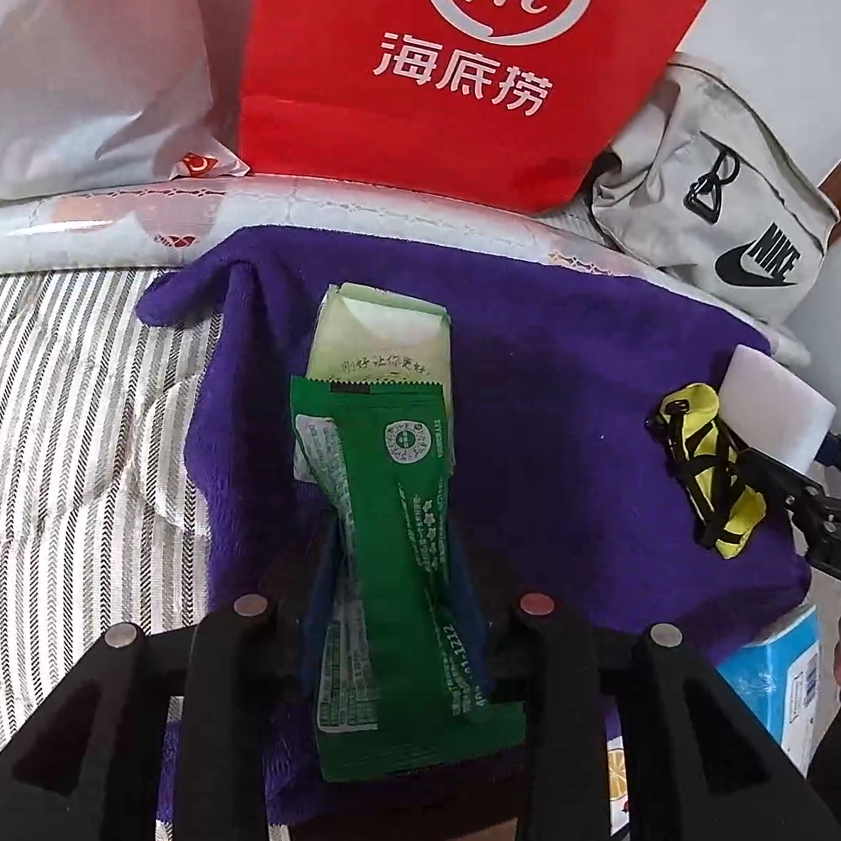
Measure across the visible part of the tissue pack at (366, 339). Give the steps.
True size ≈ 5.2 cm
Opposite edges: (317, 326), (449, 361)
Apparent size = √((449 - 317)² + (361 - 326)²) = 137 px
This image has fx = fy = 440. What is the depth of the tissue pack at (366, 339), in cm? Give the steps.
Depth = focal length × true size / apparent size = 440 × 5.2 / 137 = 16.7 cm
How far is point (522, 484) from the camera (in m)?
0.183
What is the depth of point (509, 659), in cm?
6.8
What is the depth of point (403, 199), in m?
0.195
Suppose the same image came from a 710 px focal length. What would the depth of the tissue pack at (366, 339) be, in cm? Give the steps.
Depth = focal length × true size / apparent size = 710 × 5.2 / 137 = 26.9 cm
